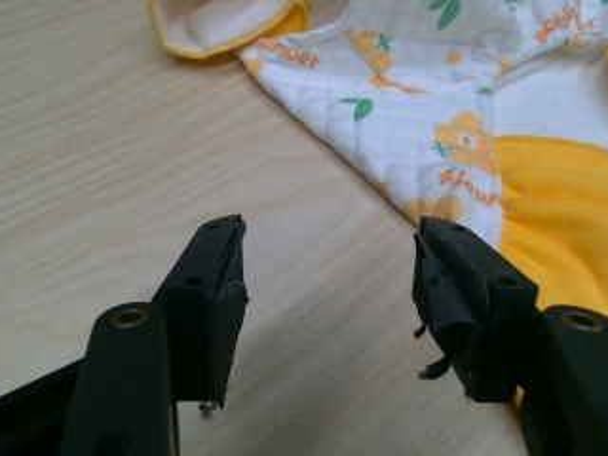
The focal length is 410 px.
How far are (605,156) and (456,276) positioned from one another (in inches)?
4.70

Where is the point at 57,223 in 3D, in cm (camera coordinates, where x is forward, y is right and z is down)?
(13.9, -8.5, -0.2)

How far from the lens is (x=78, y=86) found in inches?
6.93

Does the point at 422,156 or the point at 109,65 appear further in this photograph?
the point at 109,65

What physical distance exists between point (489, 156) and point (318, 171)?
0.065 metres

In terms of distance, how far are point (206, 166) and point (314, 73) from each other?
0.066 metres

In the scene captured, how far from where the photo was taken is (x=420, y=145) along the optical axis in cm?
15.7

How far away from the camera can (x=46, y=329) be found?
12.0cm

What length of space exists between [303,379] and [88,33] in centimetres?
19.0

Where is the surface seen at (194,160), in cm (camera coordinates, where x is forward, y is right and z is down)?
(15.7, -4.2, -2.6)

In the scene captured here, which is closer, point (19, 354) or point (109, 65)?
point (19, 354)

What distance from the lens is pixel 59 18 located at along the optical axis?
20.2 centimetres

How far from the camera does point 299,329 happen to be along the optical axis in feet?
0.409

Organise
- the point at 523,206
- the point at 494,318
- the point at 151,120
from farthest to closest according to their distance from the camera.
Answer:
the point at 151,120 → the point at 523,206 → the point at 494,318

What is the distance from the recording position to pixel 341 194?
153 millimetres

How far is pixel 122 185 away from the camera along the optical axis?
149 millimetres

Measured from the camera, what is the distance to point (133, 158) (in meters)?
0.157
